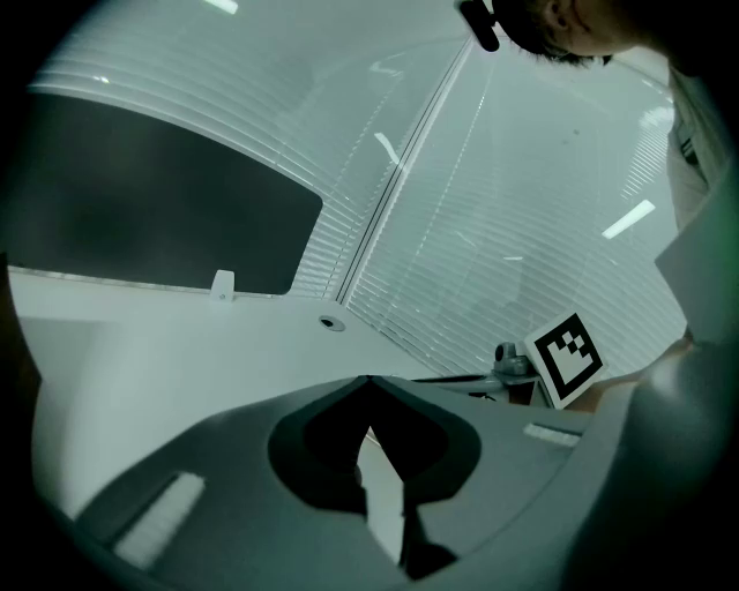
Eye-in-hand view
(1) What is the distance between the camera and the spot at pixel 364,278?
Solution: 58.3 centimetres
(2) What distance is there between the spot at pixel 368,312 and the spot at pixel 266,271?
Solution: 33.6 centimetres
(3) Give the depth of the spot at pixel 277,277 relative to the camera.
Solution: 35.1 centimetres
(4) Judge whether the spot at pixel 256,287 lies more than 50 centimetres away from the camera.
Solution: nope
